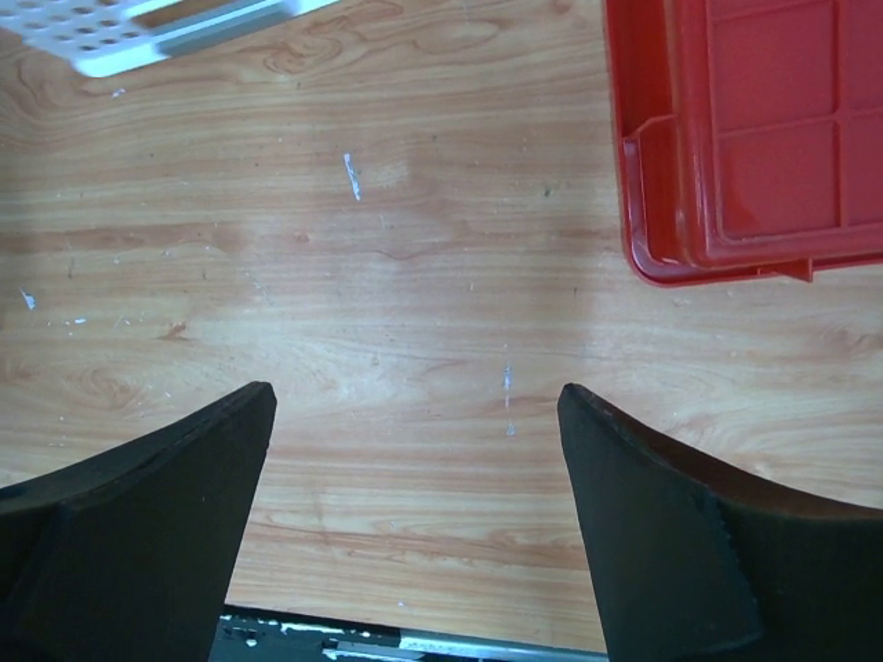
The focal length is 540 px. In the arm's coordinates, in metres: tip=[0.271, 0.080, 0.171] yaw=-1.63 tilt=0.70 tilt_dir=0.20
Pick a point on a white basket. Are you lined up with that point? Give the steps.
White basket: at (100, 35)
Going straight down, the gripper lands at: (484, 311)
Gap right in the image ≈ -0.206 m
Gap up in the image ≈ 0.148 m
Image right, in the arm's axes = (cos(yaw), sin(yaw)) = (cos(-1.63), sin(-1.63)) = (-0.059, -0.998)
Image up, in the arm's axes = (-sin(yaw), cos(yaw)) = (0.998, -0.059)
Move = gap right · image right + gap up · image up = -0.206 · (-0.059, -0.998) + 0.148 · (0.998, -0.059) = (0.160, 0.197) m
Goal = tip + move = (0.271, 0.080) + (0.160, 0.197) = (0.431, 0.277) m
Length of the move = √(0.160² + 0.197²) = 0.254 m
Lined up (within 0.02 m)? 0.254 ≥ 0.02, so no
